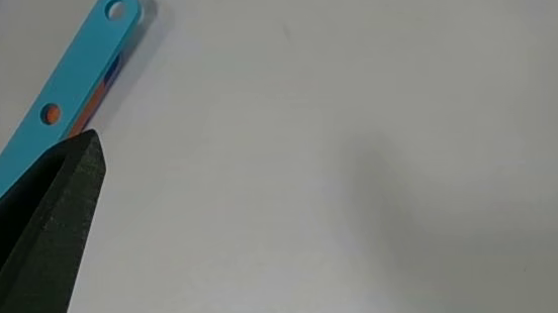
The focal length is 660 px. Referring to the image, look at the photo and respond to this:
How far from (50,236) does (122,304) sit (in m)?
0.166

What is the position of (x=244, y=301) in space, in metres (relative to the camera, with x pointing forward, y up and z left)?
(0.243, -0.054, 0.013)

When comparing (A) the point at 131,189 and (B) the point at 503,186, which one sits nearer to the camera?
(B) the point at 503,186

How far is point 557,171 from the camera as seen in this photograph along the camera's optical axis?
0.222m

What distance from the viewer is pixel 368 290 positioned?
231 millimetres

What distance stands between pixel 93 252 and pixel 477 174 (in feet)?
0.497

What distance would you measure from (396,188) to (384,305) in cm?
4.2

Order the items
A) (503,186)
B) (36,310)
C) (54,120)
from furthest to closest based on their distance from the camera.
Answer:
(54,120) → (503,186) → (36,310)

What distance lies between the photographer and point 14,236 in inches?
3.78

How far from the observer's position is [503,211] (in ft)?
0.735

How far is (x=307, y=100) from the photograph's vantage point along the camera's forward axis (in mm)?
253

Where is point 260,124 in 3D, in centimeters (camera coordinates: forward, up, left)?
(25.6, 1.2, 0.7)

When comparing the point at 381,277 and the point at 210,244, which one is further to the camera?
the point at 210,244

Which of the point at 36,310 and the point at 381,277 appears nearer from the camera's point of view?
the point at 36,310

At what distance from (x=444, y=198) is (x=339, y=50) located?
2.74 inches

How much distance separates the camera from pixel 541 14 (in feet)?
0.772

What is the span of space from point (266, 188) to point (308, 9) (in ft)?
0.239

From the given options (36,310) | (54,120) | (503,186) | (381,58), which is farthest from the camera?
(54,120)

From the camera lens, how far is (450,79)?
24.0 centimetres

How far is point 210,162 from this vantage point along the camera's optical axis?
259mm

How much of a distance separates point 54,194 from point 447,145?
16.3cm

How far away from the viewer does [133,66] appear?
0.911 feet

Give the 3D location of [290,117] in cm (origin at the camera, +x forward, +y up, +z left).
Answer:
(25.3, 1.5, -0.5)
